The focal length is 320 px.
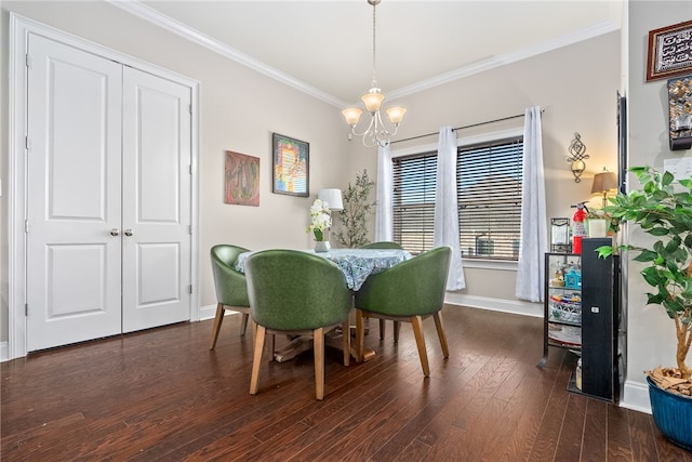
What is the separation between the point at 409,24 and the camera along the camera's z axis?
10.8 feet

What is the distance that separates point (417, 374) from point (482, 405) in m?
0.48

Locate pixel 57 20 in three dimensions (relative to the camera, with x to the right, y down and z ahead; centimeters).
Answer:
(-236, -173, 265)

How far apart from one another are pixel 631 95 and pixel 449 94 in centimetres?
288

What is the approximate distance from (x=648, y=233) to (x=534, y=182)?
7.25ft

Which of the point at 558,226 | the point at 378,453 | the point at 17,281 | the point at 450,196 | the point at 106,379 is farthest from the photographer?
the point at 450,196

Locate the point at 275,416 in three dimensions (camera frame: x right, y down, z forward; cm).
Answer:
(-36, 95, 166)

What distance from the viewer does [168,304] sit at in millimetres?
3320

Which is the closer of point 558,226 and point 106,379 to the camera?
point 106,379

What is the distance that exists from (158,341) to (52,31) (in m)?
2.69

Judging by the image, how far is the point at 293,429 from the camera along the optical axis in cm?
155

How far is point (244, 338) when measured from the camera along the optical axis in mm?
2943

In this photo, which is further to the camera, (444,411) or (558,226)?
(558,226)

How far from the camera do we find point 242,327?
9.95 ft

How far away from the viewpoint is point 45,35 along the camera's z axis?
2.58 m

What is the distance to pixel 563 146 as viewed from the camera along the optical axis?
140 inches

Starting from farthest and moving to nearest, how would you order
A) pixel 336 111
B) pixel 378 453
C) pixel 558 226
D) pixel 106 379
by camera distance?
pixel 336 111, pixel 558 226, pixel 106 379, pixel 378 453

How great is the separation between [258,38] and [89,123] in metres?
1.92

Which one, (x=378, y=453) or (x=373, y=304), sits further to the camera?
(x=373, y=304)

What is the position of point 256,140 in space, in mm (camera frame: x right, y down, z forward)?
(-1140, -1161, 4129)

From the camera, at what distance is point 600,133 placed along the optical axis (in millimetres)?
3338

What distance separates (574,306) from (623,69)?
6.99ft

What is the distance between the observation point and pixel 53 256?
2.64 metres
